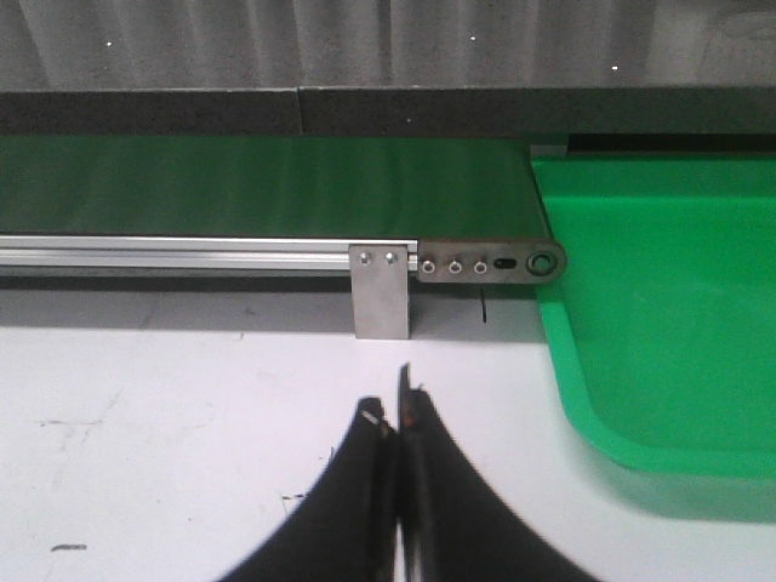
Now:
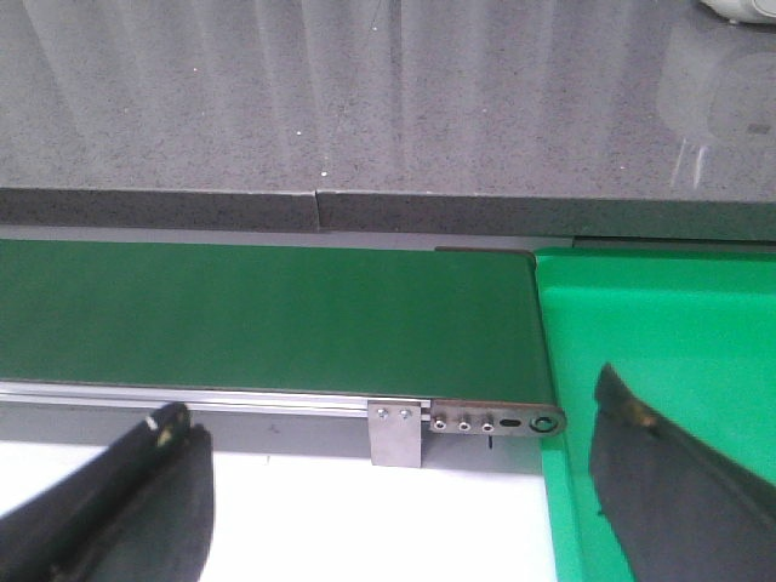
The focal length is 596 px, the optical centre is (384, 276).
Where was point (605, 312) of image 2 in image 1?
[603, 213]
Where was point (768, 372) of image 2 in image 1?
out of view
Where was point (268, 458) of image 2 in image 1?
[242, 335]
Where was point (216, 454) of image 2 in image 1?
[185, 332]
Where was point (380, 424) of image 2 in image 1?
[363, 276]
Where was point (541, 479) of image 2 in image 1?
[541, 343]
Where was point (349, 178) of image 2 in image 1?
[333, 79]
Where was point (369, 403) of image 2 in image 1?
[350, 246]
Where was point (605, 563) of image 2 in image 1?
[615, 412]
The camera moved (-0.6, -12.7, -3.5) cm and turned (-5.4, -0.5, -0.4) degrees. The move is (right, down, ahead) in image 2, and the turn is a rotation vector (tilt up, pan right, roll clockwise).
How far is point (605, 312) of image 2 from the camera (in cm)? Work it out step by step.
Match in image 1: (603, 213)
Lens distortion: small
Corrected for the turn = (603, 213) rotated by (5.4, 0.5, 0.4) degrees = (613, 157)
Shift in y = 157 − 312 = -155 px
Pixels from centre = 157 − 276 = -119 px
Depth = (focal length × move down − pixels from centre × move ahead) / shift = (596 × (-12.7) − (-119) × (-3.5)) / (-155) = (-7569.2 − 416.5) / (-155) = -7985.7 / (-155) = 51.5 cm
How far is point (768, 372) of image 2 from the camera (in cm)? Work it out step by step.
Match in image 1: out of view, so can't triangulate
Depth ≈ 45.8 cm
